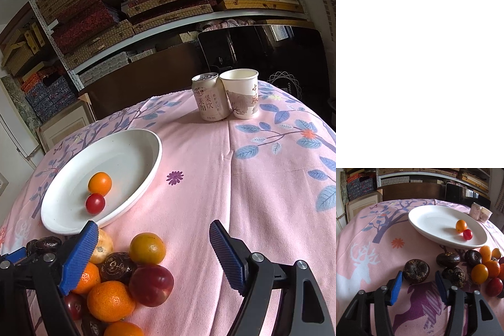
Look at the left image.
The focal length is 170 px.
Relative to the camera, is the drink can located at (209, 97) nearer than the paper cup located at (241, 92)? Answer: Nope
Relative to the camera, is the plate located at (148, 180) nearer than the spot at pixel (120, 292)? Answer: Nope
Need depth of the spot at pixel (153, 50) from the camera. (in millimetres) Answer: Maybe 978 millimetres.
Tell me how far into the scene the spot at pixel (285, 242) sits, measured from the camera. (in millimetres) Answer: It's roughly 123 millimetres from the lens.
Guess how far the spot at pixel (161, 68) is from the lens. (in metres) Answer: Estimated at 0.974 metres.
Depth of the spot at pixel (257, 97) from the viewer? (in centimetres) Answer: Roughly 26.4 centimetres.
